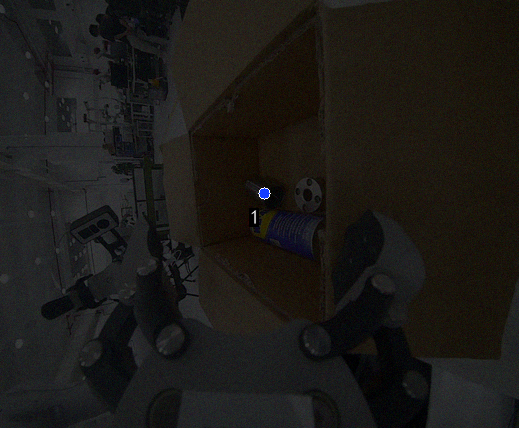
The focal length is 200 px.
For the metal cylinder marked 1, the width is 0.041 m.
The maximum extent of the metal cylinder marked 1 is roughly 0.085 m.
